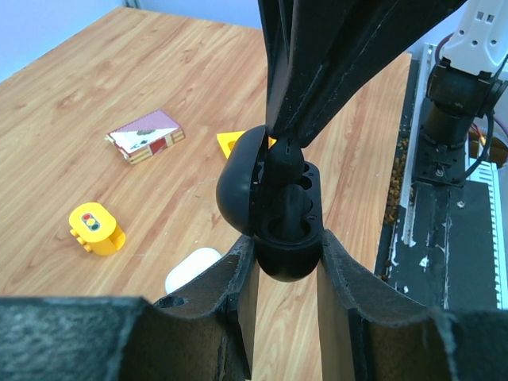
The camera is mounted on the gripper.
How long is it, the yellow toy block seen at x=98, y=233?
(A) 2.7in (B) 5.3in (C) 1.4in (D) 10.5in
(A) 2.7in
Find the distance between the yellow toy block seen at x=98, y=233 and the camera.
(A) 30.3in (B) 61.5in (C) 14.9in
(C) 14.9in
